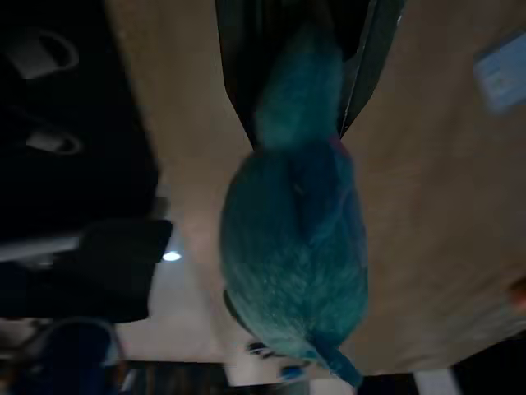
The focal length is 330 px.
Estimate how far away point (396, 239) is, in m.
0.332
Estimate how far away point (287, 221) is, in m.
0.066
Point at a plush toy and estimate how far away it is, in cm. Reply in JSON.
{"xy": [294, 246], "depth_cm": 6.6}
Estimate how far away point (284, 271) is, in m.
0.068
